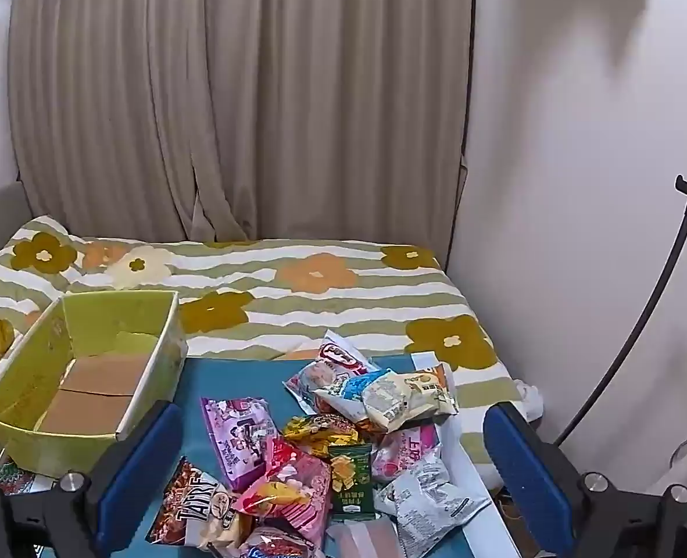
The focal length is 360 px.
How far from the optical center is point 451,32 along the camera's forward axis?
1156 mm

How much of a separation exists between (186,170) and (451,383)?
135.5 cm

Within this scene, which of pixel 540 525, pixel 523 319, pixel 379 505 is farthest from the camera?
pixel 523 319

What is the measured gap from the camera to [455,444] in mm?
387

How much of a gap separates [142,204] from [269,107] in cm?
73.0

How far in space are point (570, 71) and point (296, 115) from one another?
1.02 meters

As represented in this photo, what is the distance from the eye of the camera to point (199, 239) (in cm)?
152.0

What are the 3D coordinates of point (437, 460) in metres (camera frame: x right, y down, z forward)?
(0.109, 0.203, 0.356)

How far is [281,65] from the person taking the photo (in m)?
1.22

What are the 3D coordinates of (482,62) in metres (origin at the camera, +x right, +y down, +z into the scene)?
(0.565, -0.887, 1.178)

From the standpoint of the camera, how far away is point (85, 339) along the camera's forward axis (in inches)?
20.80

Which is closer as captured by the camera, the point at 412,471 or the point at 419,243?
the point at 412,471

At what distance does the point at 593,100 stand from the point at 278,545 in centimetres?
106.4

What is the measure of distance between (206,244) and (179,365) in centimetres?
96.6

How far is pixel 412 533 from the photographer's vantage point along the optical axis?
282mm

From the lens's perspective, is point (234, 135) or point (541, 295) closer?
point (541, 295)

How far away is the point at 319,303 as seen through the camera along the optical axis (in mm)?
1098

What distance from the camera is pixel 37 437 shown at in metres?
0.26

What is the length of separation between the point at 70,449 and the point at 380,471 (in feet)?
1.20

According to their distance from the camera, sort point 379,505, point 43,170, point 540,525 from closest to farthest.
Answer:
point 540,525 < point 379,505 < point 43,170

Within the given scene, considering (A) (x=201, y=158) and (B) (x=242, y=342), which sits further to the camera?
(A) (x=201, y=158)

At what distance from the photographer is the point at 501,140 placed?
1.14 metres

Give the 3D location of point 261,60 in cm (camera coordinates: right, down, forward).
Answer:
(-31.3, -87.8, 120.3)
